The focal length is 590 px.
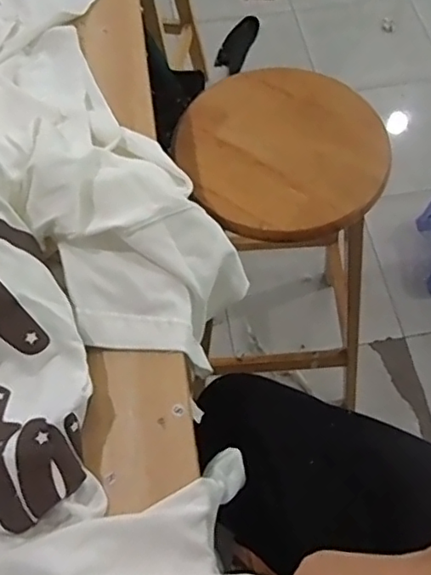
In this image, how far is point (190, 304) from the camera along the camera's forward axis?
1.850 feet

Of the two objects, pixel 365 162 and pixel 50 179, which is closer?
pixel 50 179

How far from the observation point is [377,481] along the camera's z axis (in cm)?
58.7

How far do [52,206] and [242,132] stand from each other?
0.341 metres

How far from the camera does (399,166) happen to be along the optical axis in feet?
5.462

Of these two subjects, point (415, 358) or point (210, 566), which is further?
point (415, 358)

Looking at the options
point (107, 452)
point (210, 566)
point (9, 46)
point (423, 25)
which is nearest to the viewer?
point (210, 566)

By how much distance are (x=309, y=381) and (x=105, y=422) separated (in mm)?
875

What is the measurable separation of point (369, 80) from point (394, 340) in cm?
85.9

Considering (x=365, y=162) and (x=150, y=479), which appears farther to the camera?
(x=365, y=162)

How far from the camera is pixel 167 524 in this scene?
45.6cm

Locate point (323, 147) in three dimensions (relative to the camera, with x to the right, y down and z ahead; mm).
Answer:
(140, -182, 751)

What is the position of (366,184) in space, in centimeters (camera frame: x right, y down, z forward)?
(19.2, -13.2, 73.6)

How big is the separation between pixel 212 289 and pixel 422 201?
1.117m

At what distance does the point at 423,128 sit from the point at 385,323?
657 millimetres

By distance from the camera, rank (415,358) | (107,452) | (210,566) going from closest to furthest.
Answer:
(210,566) < (107,452) < (415,358)

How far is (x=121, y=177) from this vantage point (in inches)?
21.55

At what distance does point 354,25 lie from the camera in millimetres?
1840

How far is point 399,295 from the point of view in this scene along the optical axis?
4.664ft

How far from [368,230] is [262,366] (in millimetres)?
588

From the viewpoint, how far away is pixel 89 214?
0.537 m

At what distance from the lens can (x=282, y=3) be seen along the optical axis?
1.934m

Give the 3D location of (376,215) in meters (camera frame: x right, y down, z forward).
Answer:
(0.422, -0.189, 1.523)
